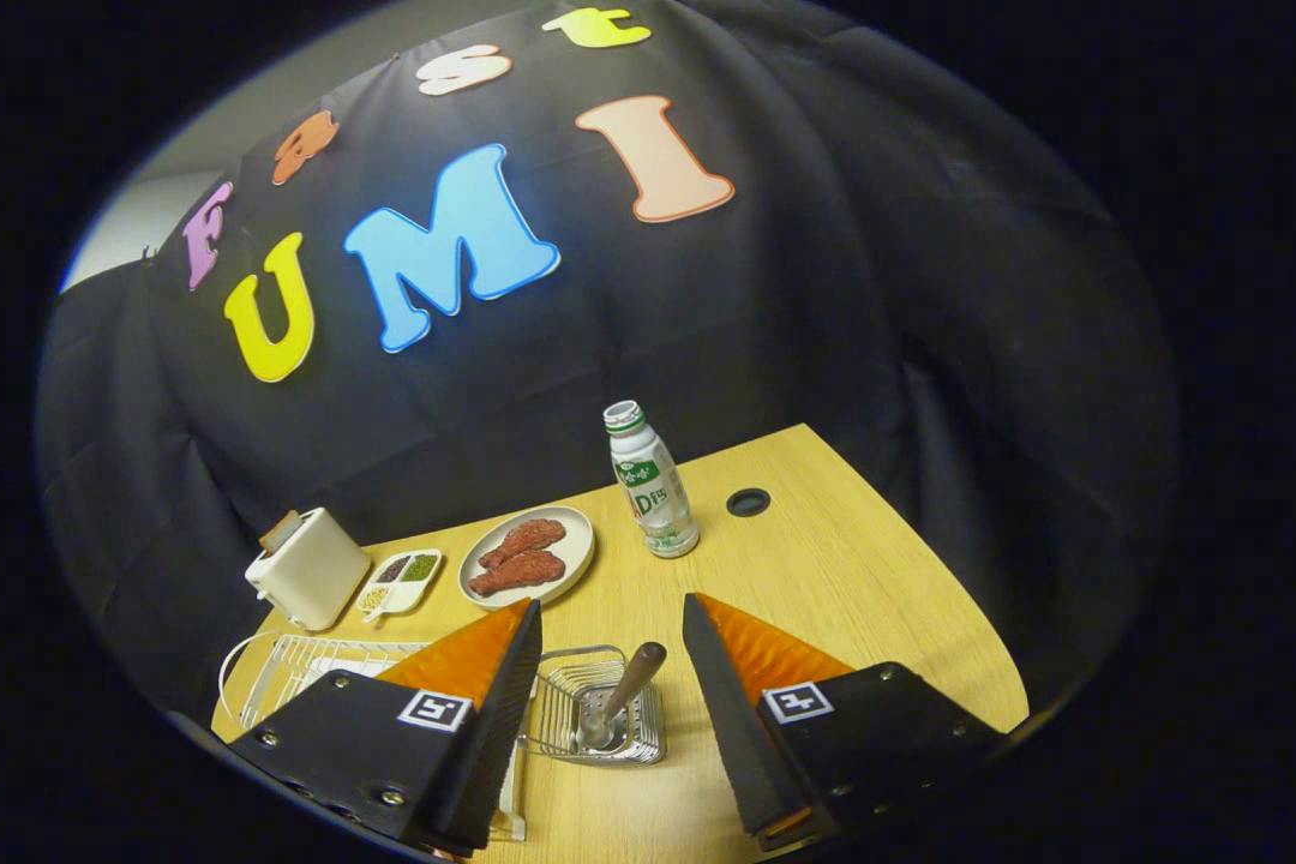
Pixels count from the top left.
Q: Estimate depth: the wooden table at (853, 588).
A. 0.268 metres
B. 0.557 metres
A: A. 0.268 metres
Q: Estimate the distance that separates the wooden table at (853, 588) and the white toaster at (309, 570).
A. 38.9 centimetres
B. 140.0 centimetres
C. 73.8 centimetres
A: C. 73.8 centimetres
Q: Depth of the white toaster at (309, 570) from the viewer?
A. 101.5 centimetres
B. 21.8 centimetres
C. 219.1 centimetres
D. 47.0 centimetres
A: D. 47.0 centimetres
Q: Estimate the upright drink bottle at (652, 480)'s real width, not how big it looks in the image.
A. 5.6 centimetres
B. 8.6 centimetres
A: A. 5.6 centimetres
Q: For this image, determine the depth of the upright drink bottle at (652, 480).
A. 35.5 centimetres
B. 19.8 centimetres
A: A. 35.5 centimetres
